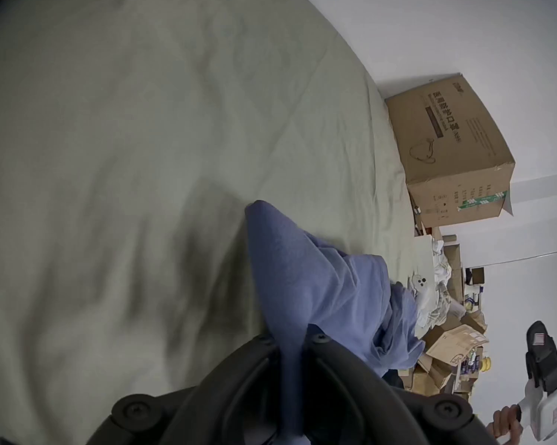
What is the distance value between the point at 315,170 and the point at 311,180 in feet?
0.06

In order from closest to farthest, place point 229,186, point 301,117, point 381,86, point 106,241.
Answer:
point 106,241
point 229,186
point 301,117
point 381,86

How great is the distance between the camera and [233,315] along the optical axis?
0.13 metres

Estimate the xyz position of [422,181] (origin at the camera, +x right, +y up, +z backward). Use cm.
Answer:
(57.6, 17.9, -71.4)

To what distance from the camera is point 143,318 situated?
0.09 m

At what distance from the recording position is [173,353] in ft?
0.31

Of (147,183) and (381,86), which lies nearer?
(147,183)

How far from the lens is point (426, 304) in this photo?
59.4cm

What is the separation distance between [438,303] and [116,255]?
3.367 ft

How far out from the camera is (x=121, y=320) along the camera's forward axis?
3.16 inches

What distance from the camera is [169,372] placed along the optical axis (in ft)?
0.29

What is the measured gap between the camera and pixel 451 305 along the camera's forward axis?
1104mm

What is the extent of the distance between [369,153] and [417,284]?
1.490ft

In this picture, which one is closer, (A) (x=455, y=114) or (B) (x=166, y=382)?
(B) (x=166, y=382)

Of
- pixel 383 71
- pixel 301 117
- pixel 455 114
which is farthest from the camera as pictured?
pixel 383 71

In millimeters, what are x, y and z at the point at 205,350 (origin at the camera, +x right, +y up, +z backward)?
(-46, -76, -108)

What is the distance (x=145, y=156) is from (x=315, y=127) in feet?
0.70

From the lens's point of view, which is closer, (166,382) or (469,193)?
(166,382)

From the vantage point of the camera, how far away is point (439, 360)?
0.94 m

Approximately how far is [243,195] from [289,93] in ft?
0.53

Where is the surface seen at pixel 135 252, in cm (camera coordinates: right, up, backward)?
(-7.5, -1.4, -9.4)

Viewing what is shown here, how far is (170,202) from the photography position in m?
0.11

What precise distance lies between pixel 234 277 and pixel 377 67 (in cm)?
118.4
